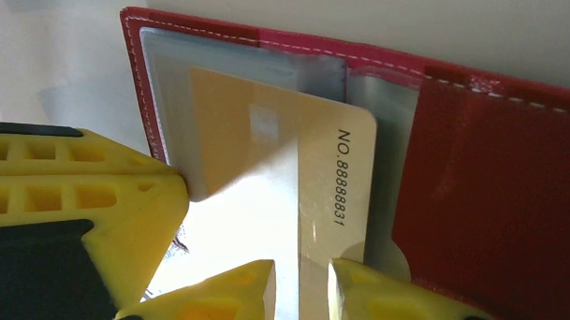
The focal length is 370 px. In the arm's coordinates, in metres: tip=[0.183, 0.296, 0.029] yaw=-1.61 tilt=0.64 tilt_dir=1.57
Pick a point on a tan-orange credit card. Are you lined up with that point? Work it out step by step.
Tan-orange credit card: pixel (250, 123)
Spot straight below the gripper: (317, 262)
Error right in the image ~ -0.020 m
Error up in the image ~ 0.035 m
Image right, in the arm's axes = (cos(yaw), sin(yaw)) = (cos(-1.61), sin(-1.61)) = (-0.039, -0.999)
Image up, in the arm's axes = (-sin(yaw), cos(yaw)) = (0.999, -0.039)
Move = error right * image right + error up * image up = -0.020 * (-0.039, -0.999) + 0.035 * (0.999, -0.039) = (0.036, 0.019) m
New position = tip + move = (0.183, 0.296) + (0.036, 0.019) = (0.219, 0.315) m
Distance to move = sqrt(0.036**2 + 0.019**2) = 0.041 m
Lined up (within 0.02 m)? 0.041 >= 0.02, so no
